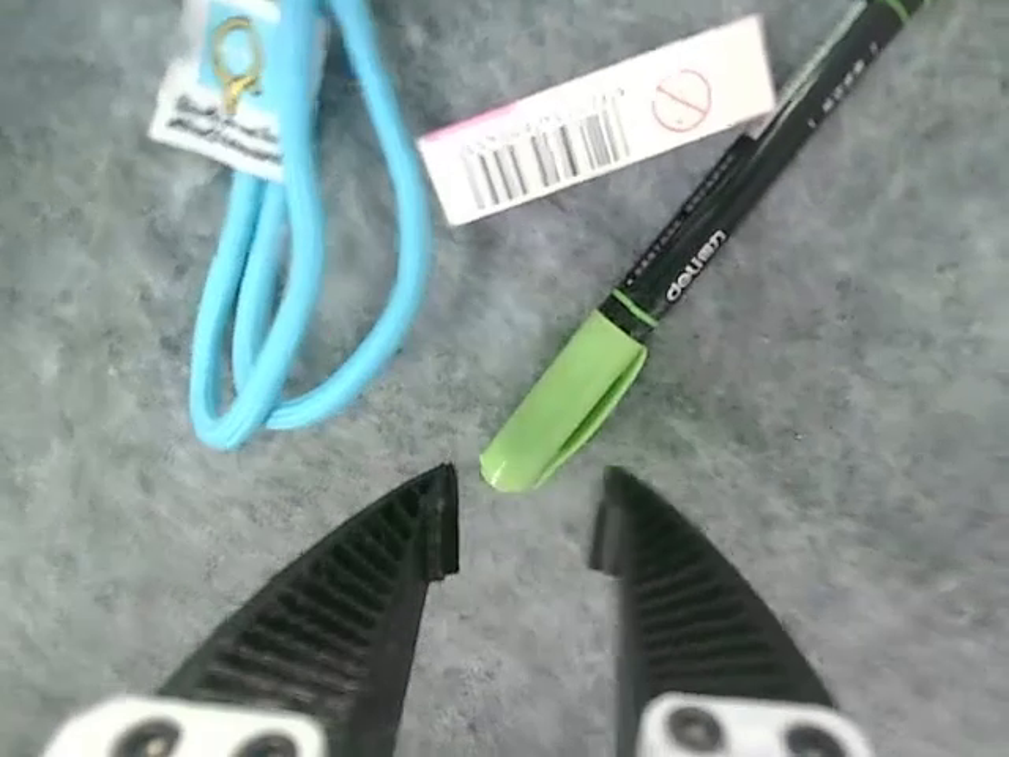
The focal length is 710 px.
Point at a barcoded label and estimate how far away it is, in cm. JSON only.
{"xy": [599, 119], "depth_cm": 12.2}
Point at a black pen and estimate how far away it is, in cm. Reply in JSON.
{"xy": [710, 229], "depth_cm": 13.6}
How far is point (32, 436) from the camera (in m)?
0.151
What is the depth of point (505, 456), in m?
0.143
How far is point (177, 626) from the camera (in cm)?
16.4
